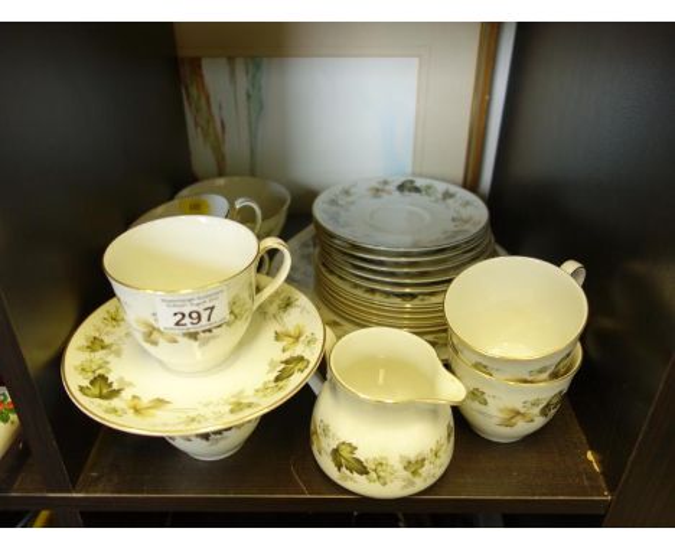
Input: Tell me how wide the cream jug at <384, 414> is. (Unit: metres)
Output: 0.077 m
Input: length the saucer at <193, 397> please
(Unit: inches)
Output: 5.8 in
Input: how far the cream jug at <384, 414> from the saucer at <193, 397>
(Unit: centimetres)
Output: 10.8 cm
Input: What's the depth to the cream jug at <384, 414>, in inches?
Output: 20.1 in
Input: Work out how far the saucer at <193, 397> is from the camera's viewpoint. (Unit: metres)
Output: 0.527 m
